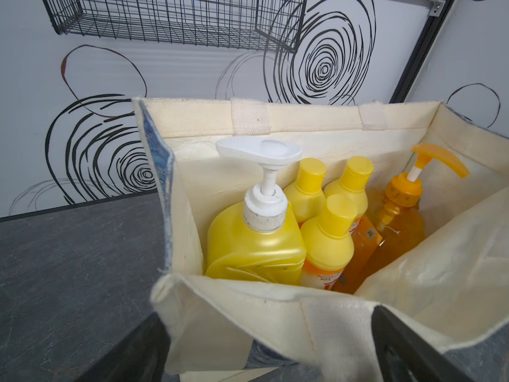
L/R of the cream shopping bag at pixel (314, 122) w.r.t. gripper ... right
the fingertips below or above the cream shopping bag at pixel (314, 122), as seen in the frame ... below
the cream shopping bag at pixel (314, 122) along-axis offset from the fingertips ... 188 millimeters
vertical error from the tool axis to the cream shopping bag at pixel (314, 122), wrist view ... up: 45 millimeters
